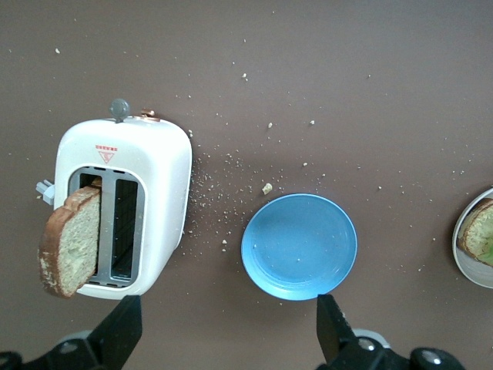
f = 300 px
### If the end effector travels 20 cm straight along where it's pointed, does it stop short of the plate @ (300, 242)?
yes

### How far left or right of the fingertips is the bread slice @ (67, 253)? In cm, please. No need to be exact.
left by 17 cm

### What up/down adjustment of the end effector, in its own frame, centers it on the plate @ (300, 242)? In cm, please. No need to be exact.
down by 6 cm

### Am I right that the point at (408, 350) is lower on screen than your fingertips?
yes

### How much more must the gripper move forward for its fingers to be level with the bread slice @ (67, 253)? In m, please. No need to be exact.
0.13 m

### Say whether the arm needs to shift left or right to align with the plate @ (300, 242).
right

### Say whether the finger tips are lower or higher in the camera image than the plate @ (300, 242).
lower

